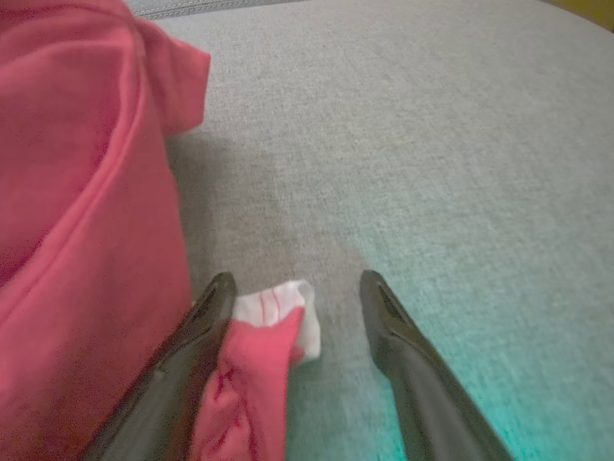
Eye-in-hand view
### What's the range from the camera to the spot at pixel (346,219)?
11.4 cm.

### Range to the spot at pixel (337,124)?
14.5 cm.

### Work out how far the spot at pixel (496,239) is from the camera's viewpoint.
11.1 cm.

### Give the range difference of the spot at pixel (233,23) relative to the spot at pixel (247,49).
3.2 cm.

